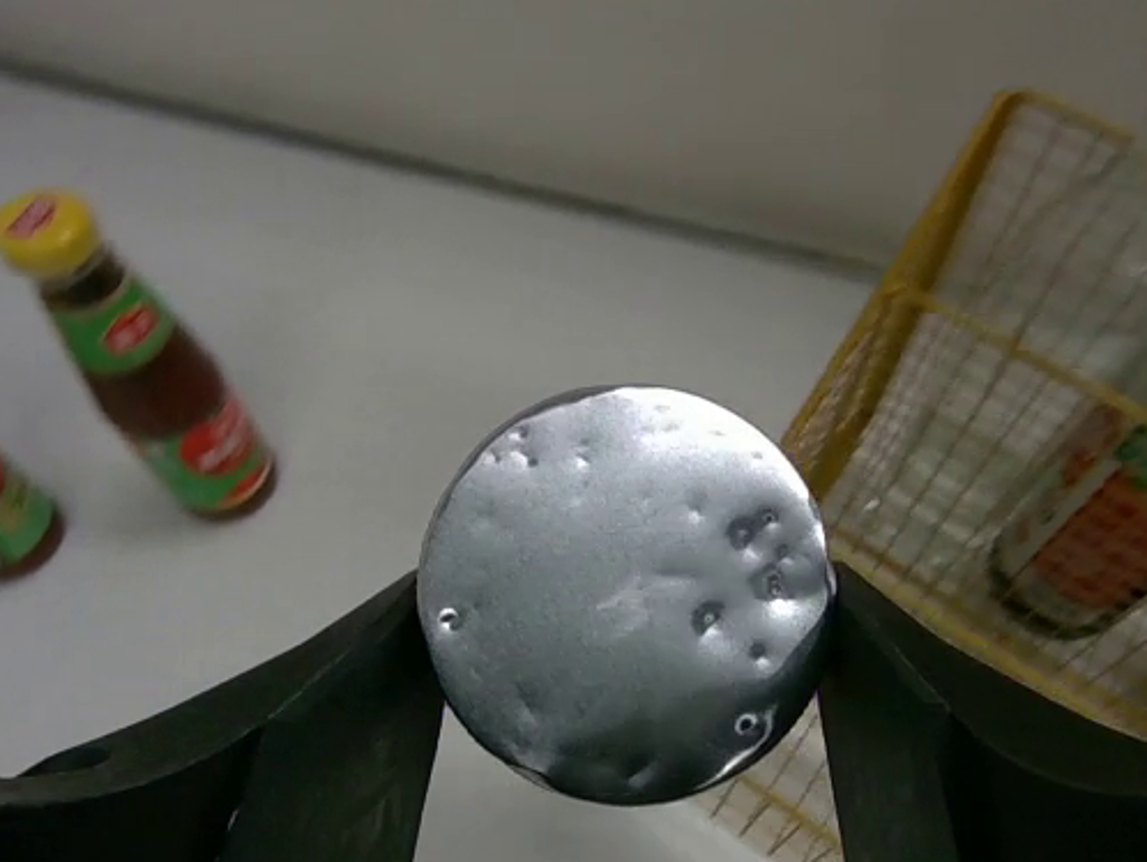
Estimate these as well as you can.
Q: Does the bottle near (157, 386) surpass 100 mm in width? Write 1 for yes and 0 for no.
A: 0
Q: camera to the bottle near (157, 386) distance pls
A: 375 mm
